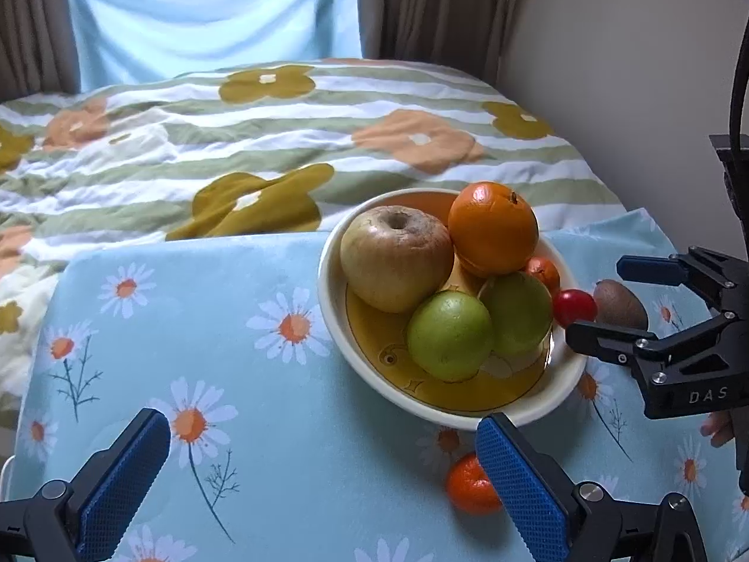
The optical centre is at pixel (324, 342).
**I need the 3D location of the kiwi in the camera's coordinate frame (x right, y down, z forward). What is it in centimeters?**
(24.7, -0.7, 23.0)

**In centimeters, what is the displacement from the camera's optical center to the brownish apple? Use the axes x right, y down, z forward.**
(4.0, -2.8, 20.1)

**Report the vector from the camera to the small mandarin as three numbers in centimeters, with axes x right, y down, z forward.**
(7.8, 9.4, 16.6)

